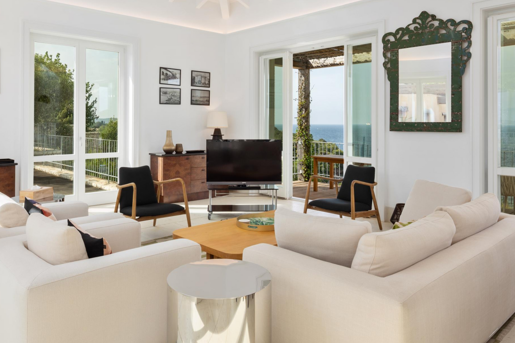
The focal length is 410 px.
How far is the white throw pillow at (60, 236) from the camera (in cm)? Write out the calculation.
Opposite edges: (25, 231), (86, 253)
True span ~ 32.0 cm
Span in pixels = sqrt((86 - 25)**2 + (253 - 231)**2) = 65 px
Distance = focal length * true span / span in pixels = 410 * 32.0 / 65 = 201.8 cm
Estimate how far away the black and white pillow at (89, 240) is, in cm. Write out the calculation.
Opposite edges: (69, 218), (93, 257)
True span ~ 24.0 cm
Span in pixels = sqrt((93 - 69)**2 + (257 - 218)**2) = 46 px
Distance = focal length * true span / span in pixels = 410 * 24.0 / 46 = 213.9 cm
